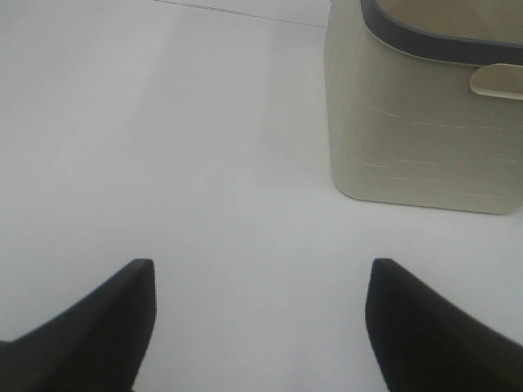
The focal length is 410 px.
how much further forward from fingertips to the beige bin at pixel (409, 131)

0.257 meters

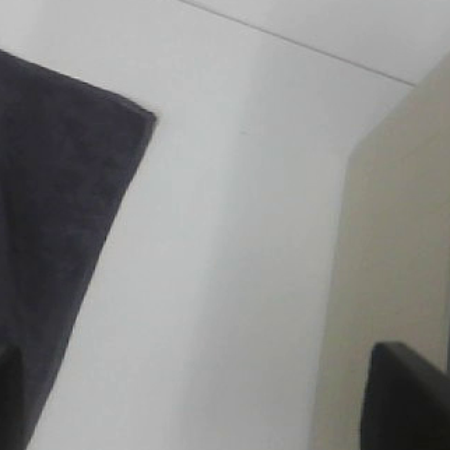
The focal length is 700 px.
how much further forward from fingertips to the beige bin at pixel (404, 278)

0.230 meters

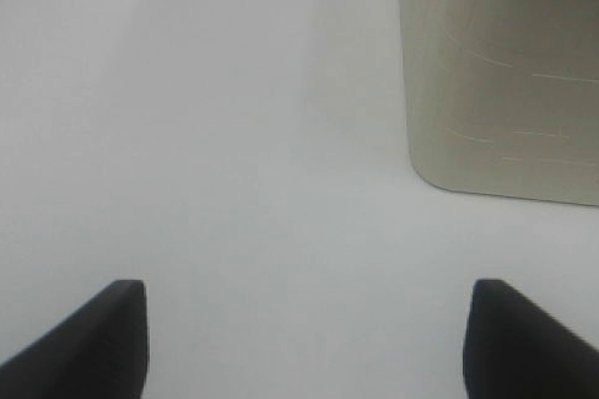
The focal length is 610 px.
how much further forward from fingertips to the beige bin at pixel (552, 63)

0.244 meters

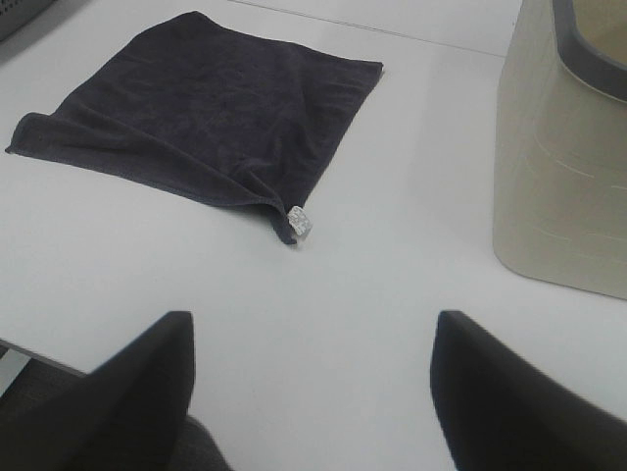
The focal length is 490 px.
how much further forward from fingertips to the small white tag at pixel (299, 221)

0.328 meters

